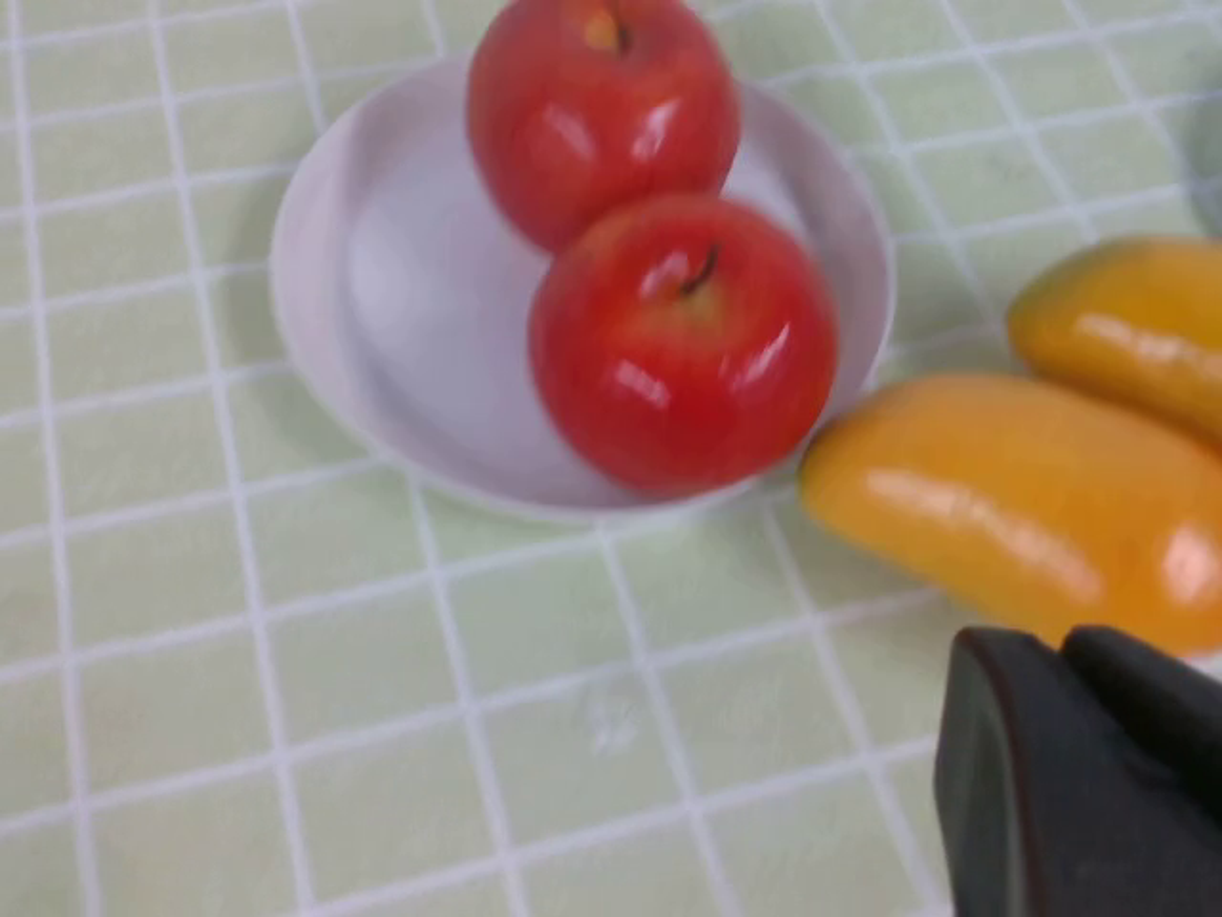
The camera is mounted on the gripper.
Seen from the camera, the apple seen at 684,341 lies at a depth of 273 mm.
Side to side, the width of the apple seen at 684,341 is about 76 mm.
